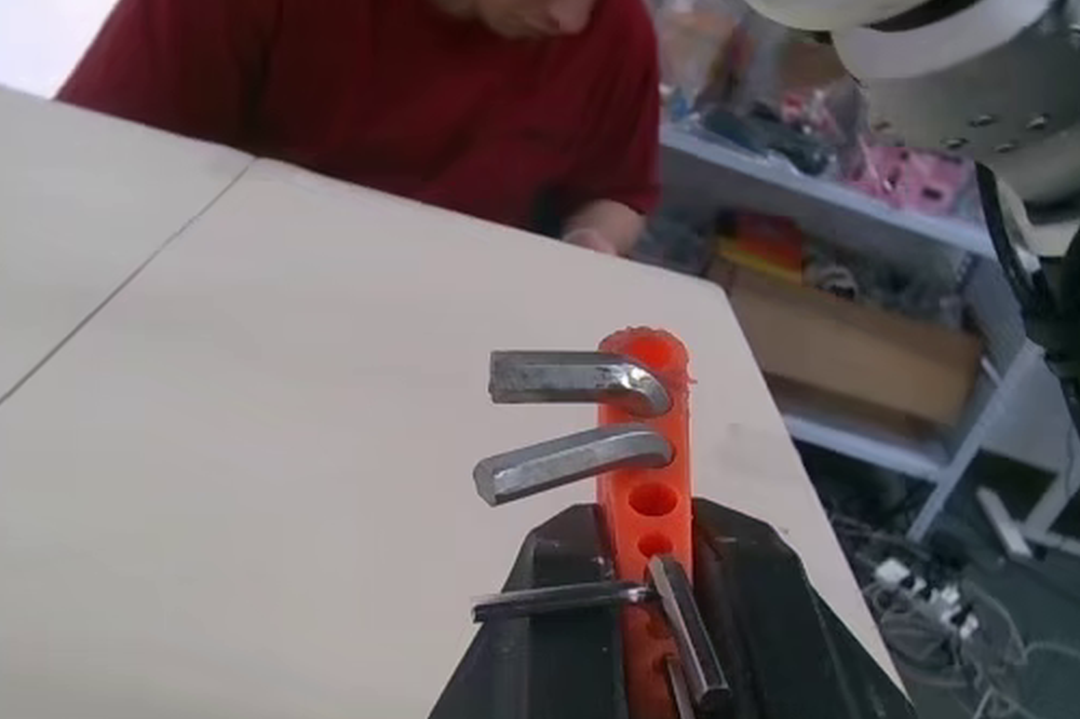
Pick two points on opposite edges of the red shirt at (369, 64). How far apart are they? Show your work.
Real span ≈ 52.1 cm
Edge pixels: (115, 13), (657, 122)
Span in pixels = sqrt((657 - 115)^2 + (122 - 13)^2) = 553 px
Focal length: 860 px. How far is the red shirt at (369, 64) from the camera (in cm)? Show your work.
Depth = focal length * real span / span in pixels = 860 * 52.1 / 553 = 81.0 cm
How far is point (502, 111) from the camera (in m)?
0.827
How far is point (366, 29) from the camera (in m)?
0.766
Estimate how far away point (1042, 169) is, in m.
0.211
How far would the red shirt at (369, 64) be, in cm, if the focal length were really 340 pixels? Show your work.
Depth = focal length * real span / span in pixels = 340 * 52.1 / 553 = 32.0 cm
